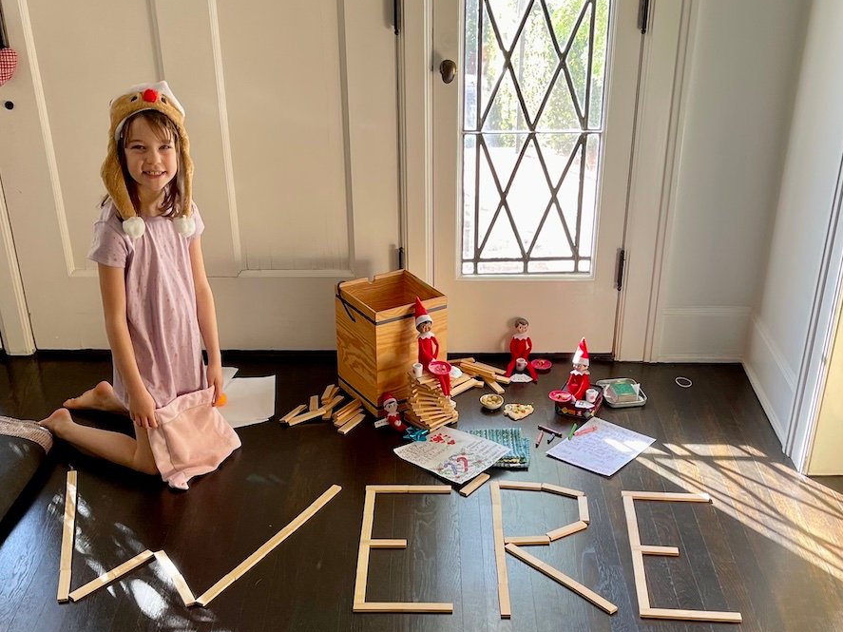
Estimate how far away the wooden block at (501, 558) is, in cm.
269.7
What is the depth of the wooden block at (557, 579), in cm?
259.6
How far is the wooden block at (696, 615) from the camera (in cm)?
249.2
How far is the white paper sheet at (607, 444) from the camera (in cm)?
319.9
